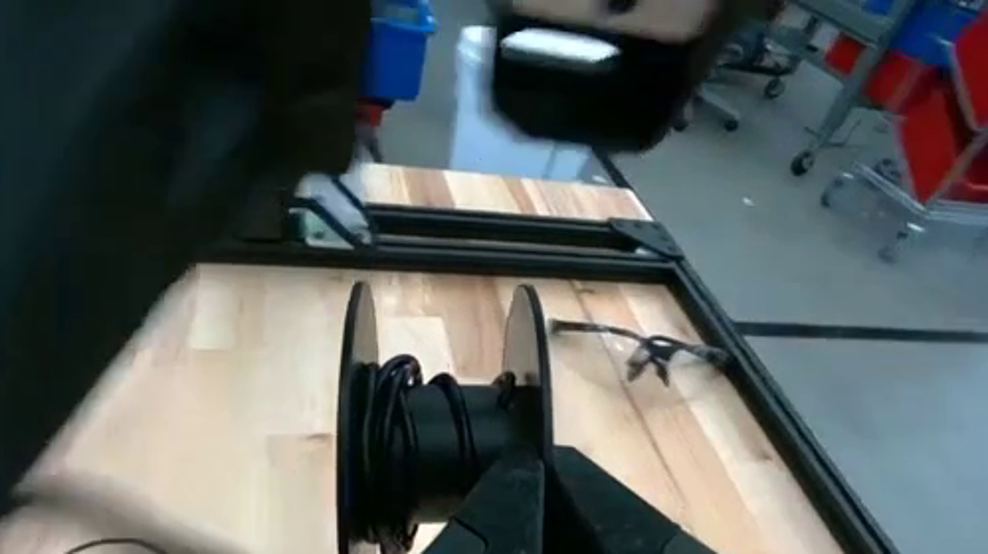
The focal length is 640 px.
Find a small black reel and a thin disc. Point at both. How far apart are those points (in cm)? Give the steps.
Small black reel: at (426, 428), depth ≈ 12.5 cm
Thin disc: at (527, 359), depth ≈ 12.8 cm
Gap in the image plane ≈ 2.4 cm
Depth gap = 12.8 - 12.5 = 0.3 cm
Distance = √(gap in the image plane² + depth gap²) = √(2.4² + 0.3²) = 2.4 cm
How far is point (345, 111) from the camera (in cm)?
8.4
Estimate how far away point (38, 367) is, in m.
0.05
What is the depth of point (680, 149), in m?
3.04
